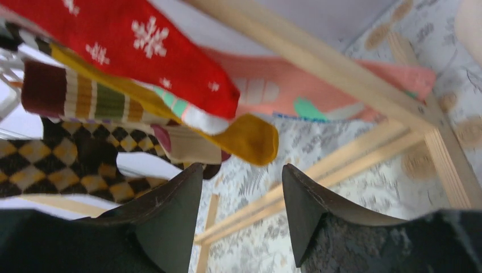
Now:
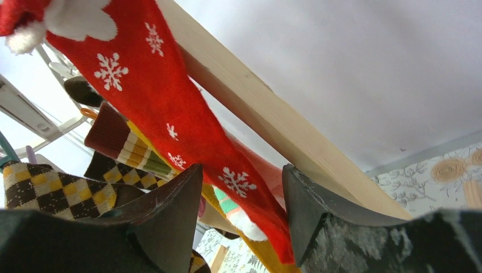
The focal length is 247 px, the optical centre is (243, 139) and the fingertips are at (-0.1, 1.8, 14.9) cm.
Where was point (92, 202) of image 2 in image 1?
[54, 157]
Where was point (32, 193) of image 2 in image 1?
out of view
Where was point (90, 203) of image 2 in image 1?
[52, 157]
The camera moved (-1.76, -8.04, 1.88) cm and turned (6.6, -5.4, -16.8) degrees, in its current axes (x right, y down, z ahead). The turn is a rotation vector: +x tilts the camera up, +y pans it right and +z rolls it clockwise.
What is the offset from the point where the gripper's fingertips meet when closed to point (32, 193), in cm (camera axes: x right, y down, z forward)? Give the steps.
In image 1: out of view, so can't triangulate
Estimated depth ≈ 25.8 cm
Right of the camera ≈ -22.4 cm
Down from the camera ≈ 5.7 cm
From the fingertips = (right, down, depth) − fingertips = (-22.4, 5.7, 25.8) − (-0.1, 1.8, 14.9) = (-22.3, 3.9, 10.9) cm
Would closing now pinch that exact spot? no
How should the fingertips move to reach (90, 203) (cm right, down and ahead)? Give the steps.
In image 1: (52, 157)
Lens distortion: small
Without the rotation = (52, 157) rotated by (-6.6, 5.4, 16.8) degrees = (85, 134)
Disparity in y = 134 − 203 = -69 px
Pixels from centre = 134 − 139 = -5 px
Depth = (focal length × move down − pixels from centre × move ahead) ÷ disparity = (247 × (-8.04) − (-5) × 1.88) ÷ (-69) = (-1985.88 − (-9.4)) ÷ (-69) = -1976.48 ÷ (-69) = 28.6 cm
Right of the camera ≈ -17.9 cm
Down from the camera ≈ 7.5 cm
From the fingertips = (right, down, depth) − fingertips = (-17.9, 7.5, 28.6) − (-0.1, 1.8, 14.9) = (-17.8, 5.7, 13.7) cm
Would closing now pinch that exact spot? no
